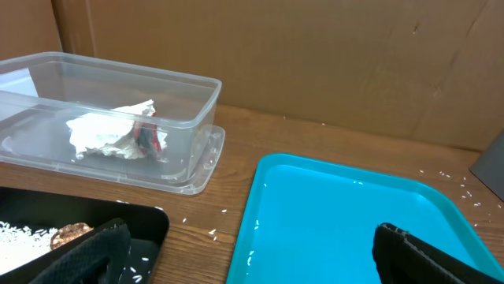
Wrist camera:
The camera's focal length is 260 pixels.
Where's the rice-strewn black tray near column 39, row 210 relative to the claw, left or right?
Left, as far as I can tell.
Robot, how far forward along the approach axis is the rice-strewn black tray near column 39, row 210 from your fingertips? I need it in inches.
5.3 in in the pointing direction.
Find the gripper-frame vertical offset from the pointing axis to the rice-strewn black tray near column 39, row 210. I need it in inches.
It's 4.2 in down in the gripper's frame.
